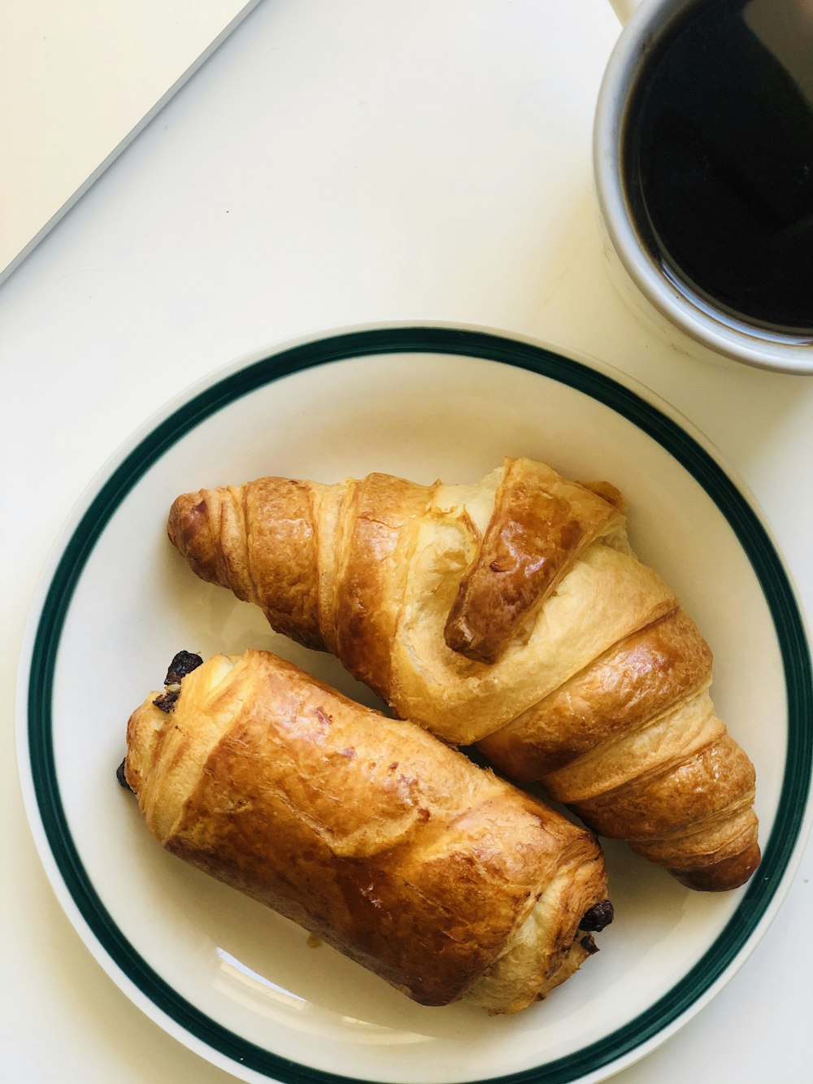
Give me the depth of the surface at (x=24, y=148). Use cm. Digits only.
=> 38.1
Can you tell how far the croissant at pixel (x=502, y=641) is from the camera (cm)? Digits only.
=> 33.5
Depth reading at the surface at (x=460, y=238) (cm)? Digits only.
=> 38.1
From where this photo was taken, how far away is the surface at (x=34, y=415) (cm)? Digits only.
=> 38.4
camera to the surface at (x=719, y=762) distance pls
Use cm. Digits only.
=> 34.7
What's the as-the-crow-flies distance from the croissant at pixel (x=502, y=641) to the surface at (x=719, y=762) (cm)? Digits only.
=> 6.2
